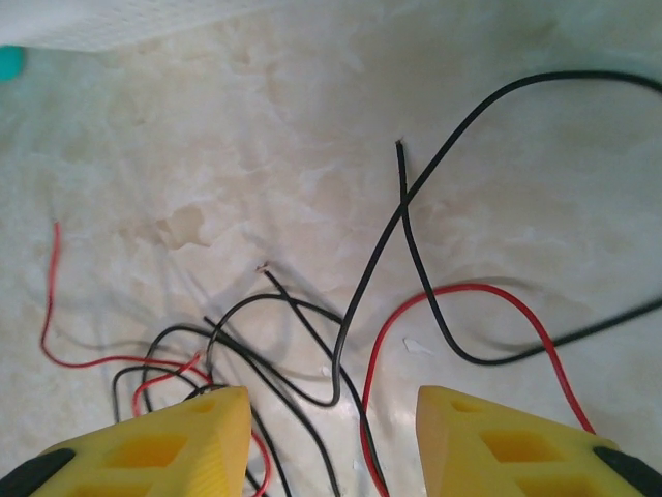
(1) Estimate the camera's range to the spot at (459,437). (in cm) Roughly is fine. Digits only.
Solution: 7
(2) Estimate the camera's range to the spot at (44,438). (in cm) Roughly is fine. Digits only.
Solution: 34
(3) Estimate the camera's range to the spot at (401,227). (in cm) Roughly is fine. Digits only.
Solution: 20
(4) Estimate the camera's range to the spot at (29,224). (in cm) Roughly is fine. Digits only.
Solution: 32
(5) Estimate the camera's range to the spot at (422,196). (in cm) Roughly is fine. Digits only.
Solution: 20
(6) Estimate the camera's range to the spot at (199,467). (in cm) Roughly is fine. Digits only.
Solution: 6
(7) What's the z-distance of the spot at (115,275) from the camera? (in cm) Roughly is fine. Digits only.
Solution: 29
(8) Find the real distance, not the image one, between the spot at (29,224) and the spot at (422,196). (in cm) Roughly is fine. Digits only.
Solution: 31
